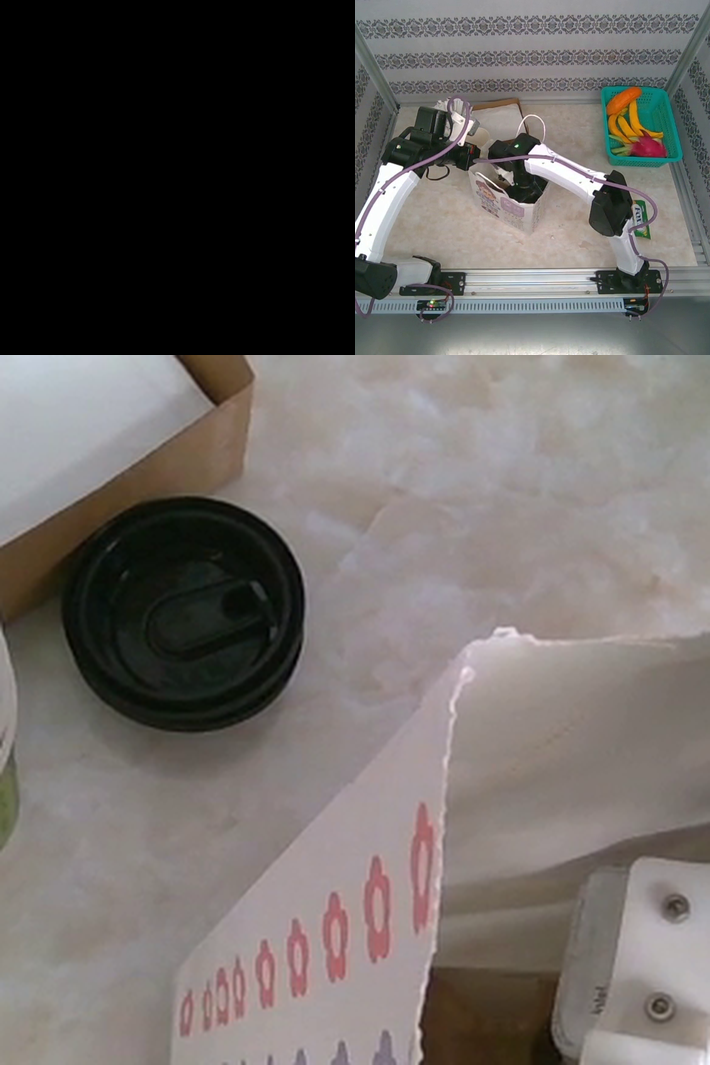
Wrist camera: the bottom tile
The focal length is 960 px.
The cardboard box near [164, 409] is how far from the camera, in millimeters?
Around 385 mm.
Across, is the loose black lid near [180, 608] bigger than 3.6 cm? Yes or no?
yes
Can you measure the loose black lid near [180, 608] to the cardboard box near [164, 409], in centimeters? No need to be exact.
About 8 cm apart.
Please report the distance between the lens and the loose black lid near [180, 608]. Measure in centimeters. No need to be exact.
Its depth is about 37 cm.
